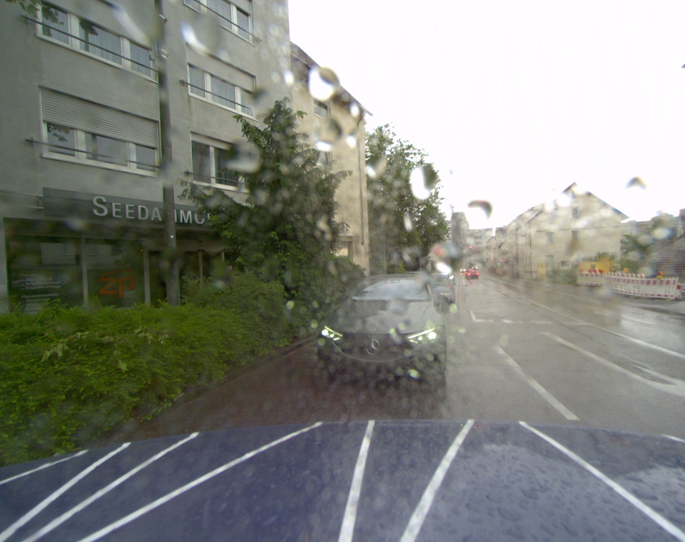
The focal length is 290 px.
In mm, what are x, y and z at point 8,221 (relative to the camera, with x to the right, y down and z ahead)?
(-6861, -1011, 6914)

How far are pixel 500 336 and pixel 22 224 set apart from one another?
1109 centimetres

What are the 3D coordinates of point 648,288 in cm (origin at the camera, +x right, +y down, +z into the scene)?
(1566, 87, 1335)

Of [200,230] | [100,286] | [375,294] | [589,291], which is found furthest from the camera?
[589,291]

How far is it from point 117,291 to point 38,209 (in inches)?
152

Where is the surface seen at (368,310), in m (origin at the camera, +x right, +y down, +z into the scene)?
(0.48, 0.68, 5.08)

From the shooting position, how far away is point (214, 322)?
5.05 metres

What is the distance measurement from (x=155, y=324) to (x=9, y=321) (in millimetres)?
1240

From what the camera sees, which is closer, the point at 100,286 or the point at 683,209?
the point at 100,286

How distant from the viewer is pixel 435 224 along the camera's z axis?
103 feet

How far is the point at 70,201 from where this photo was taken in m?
7.49

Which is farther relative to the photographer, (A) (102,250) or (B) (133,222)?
(A) (102,250)

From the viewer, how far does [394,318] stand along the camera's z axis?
437 cm

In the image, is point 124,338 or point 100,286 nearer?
point 124,338

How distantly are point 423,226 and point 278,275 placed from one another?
2305 centimetres

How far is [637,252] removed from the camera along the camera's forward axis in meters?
59.0

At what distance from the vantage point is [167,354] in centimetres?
384

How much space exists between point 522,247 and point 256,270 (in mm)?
44957

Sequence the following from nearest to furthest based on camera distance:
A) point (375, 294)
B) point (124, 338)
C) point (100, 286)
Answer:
point (124, 338) < point (375, 294) < point (100, 286)

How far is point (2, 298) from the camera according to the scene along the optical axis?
6.85 metres

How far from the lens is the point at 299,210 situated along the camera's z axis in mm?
6604

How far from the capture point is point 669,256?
2327cm

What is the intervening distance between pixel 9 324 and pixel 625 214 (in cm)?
4588
